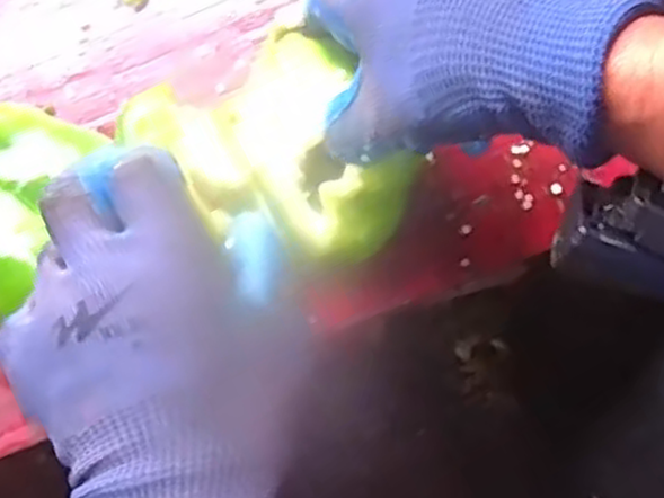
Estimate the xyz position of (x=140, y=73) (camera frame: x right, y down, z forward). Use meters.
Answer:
(-0.102, -0.096, 0.456)

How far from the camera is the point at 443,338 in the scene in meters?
0.76

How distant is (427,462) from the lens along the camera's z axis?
2.503ft

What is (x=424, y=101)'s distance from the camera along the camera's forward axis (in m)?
0.31

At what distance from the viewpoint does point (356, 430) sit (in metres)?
0.77

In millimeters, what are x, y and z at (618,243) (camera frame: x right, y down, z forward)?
(102, -3, 295)

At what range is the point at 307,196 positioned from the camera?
40.3 cm

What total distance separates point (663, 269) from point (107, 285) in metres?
0.19

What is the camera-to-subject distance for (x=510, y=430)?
0.75 m

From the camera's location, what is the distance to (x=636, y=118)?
0.27 meters

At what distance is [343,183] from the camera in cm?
38.4

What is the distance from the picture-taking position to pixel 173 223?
0.29m

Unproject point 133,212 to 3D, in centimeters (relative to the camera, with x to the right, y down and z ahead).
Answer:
(-6.6, -1.4, 29.1)
